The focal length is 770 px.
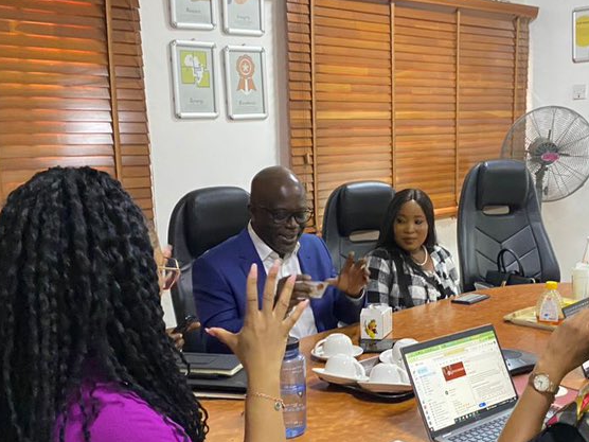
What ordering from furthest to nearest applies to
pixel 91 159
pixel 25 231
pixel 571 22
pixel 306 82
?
pixel 571 22 > pixel 306 82 > pixel 91 159 > pixel 25 231

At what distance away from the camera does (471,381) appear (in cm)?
160

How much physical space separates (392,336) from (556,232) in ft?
9.50

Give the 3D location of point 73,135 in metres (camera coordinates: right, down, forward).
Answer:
(-0.83, -0.32, 3.08)

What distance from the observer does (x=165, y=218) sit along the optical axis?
11.2ft

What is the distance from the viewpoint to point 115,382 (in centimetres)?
104

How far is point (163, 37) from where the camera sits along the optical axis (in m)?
3.32

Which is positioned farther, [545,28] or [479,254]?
[545,28]

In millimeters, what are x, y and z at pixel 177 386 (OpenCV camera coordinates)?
(-173, 246, 1145)

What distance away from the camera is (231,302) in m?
2.27

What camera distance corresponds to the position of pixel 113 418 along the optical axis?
3.28 feet

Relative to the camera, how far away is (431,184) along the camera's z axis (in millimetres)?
4353

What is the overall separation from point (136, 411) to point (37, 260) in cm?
24

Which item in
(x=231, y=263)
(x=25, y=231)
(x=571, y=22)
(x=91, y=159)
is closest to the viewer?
(x=25, y=231)

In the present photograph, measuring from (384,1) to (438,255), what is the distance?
1.71m

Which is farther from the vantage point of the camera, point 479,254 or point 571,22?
point 571,22

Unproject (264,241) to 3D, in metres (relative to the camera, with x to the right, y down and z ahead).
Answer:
(-0.09, 0.06, 2.37)

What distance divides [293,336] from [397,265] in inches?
23.9

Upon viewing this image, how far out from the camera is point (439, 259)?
2.87m

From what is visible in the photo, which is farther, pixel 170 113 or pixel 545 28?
pixel 545 28

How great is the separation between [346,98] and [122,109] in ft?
3.95

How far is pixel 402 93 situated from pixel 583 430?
3.26m

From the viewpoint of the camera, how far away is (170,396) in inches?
44.6
